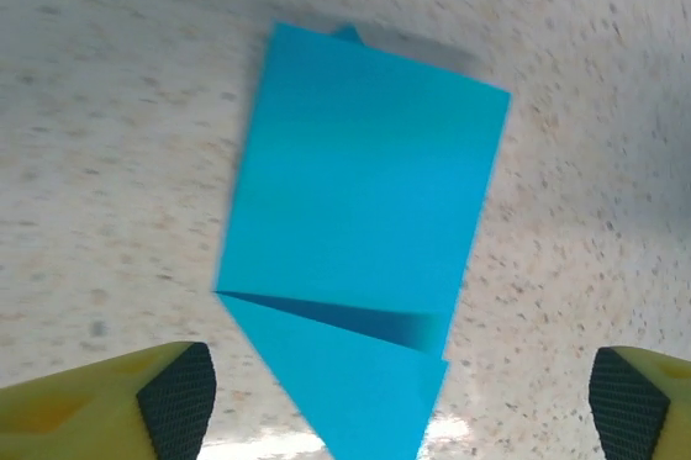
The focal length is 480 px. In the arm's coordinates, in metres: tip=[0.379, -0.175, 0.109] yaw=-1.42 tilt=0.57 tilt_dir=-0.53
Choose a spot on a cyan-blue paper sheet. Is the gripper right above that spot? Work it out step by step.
Cyan-blue paper sheet: pixel (368, 159)
Spot straight below the gripper: (309, 272)
Error right in the image: about 0.021 m
Error up in the image: about 0.042 m
Image right, in the arm's axes = (cos(yaw), sin(yaw)) = (cos(-1.42), sin(-1.42)) = (0.150, -0.989)
Image up, in the arm's axes = (-sin(yaw), cos(yaw)) = (0.989, 0.150)
Move = error right * image right + error up * image up = 0.021 * (0.150, -0.989) + 0.042 * (0.989, 0.150) = (0.045, -0.014) m
Goal = tip + move = (0.379, -0.175) + (0.045, -0.014) = (0.424, -0.189) m
Distance to move = sqrt(0.045^2 + (-0.014)^2) = 0.047 m
Lined up (within 0.02 m)? 0.047 >= 0.02, so no
